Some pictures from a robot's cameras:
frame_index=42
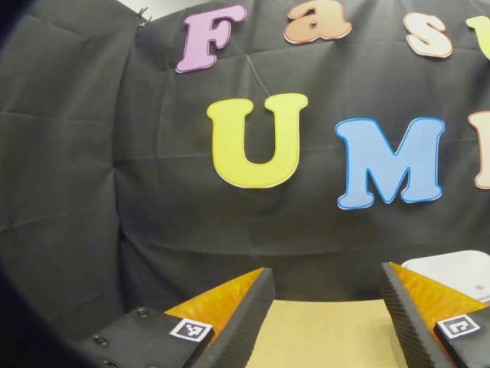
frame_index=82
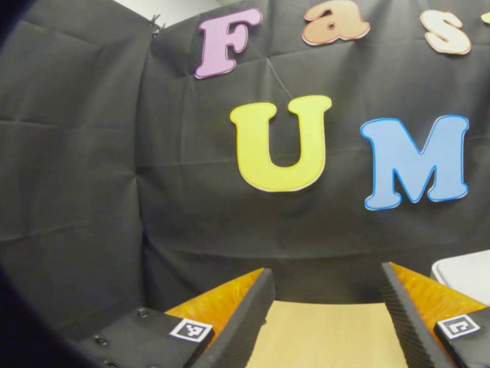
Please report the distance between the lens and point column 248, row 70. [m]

0.847

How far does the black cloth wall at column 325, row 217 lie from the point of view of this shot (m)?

0.753

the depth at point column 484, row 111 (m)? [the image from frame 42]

0.510

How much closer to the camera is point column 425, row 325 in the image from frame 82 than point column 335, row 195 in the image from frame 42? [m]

0.685

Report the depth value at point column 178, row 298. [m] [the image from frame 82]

1.040

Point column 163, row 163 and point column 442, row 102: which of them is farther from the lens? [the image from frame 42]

point column 163, row 163

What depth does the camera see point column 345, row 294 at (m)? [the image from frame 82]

0.739

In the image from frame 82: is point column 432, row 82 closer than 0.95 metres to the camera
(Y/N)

Y.

